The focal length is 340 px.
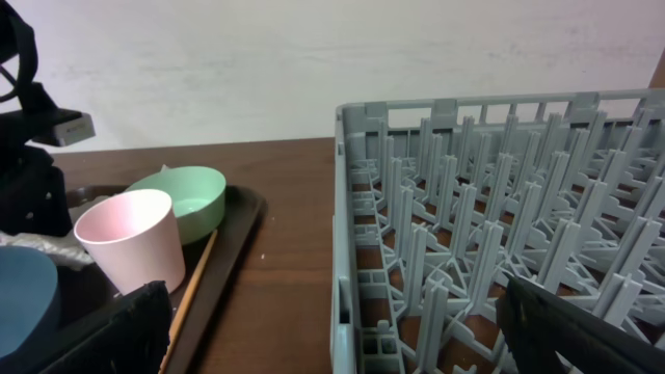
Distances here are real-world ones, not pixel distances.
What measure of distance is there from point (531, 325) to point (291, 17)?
0.55 meters

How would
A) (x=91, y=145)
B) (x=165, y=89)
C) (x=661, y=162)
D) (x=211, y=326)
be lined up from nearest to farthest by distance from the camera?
(x=211, y=326) < (x=661, y=162) < (x=165, y=89) < (x=91, y=145)

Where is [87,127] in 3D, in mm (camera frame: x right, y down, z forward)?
(-240, -58, 331)

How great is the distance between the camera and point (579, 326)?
6.5cm

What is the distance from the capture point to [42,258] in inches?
11.67

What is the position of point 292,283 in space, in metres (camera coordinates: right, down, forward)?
(-0.035, 0.093, 0.321)

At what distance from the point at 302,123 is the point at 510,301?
1.812 ft

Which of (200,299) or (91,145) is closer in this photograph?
(200,299)

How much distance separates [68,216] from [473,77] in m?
0.60

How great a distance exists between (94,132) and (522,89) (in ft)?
2.08

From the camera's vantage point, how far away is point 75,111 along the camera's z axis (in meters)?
0.32

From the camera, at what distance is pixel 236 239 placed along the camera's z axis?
1.222 ft

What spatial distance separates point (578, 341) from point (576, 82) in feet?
2.19

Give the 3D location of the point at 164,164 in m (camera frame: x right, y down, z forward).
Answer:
(-0.277, -0.035, 0.565)

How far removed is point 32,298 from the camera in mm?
290

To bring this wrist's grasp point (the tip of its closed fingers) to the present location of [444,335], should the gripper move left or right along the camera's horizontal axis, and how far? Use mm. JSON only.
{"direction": "right", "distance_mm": 86}

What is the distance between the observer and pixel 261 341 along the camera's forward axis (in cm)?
26.8

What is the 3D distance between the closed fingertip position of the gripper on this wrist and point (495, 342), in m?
0.21

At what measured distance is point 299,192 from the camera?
0.46 metres

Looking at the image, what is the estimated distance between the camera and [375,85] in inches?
22.75

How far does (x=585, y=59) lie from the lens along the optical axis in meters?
0.56

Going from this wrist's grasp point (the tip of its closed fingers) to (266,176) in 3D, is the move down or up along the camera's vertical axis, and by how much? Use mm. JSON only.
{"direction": "up", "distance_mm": 49}

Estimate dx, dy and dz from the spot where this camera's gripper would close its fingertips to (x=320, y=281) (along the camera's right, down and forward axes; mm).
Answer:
(-8, 56, 225)

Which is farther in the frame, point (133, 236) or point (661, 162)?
point (661, 162)

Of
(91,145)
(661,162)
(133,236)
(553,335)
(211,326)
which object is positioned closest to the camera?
(553,335)

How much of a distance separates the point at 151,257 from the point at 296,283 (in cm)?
12.8

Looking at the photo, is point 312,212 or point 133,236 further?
point 312,212
